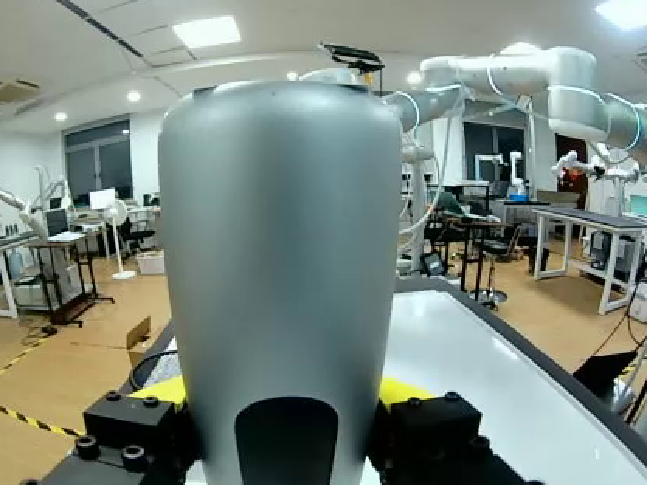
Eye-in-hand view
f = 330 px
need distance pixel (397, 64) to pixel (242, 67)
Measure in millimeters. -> 2052 millimeters
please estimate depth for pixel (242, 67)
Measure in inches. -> 144.9 inches
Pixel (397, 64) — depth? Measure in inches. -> 154.2 inches
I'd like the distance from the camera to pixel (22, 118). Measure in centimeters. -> 312.9 centimeters
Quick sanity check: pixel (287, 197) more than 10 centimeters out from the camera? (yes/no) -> no
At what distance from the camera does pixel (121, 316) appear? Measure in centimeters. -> 235.5 centimeters
